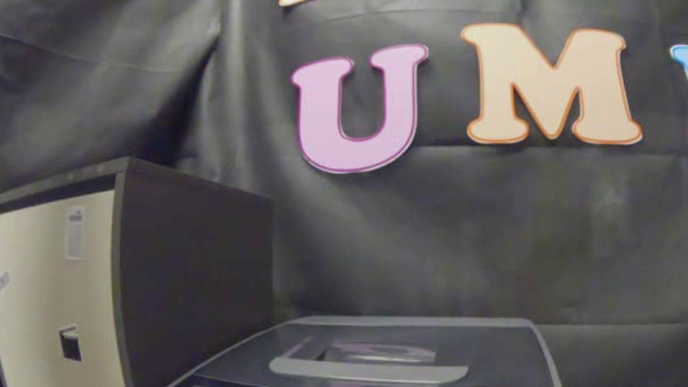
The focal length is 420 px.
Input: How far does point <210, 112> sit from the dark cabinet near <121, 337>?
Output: 74.9 cm.
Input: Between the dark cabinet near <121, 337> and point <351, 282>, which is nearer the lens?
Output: The dark cabinet near <121, 337>.
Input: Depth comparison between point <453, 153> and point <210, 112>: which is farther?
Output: Point <210, 112>.
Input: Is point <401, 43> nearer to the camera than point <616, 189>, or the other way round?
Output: Point <616, 189>.
